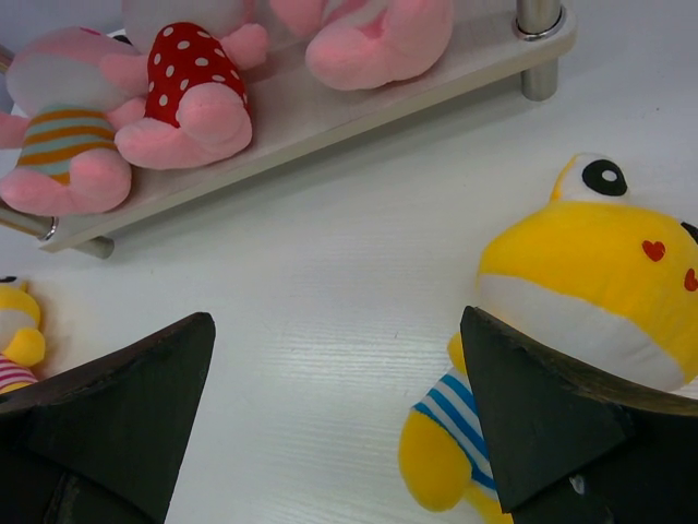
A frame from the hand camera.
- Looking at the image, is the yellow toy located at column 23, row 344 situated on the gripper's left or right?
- Looks like left.
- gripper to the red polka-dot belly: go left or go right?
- Left, judging by the image.
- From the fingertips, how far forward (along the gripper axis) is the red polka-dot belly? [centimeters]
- 20.6 cm from the fingertips.
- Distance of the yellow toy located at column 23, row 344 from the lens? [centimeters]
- It's about 42.9 cm away.
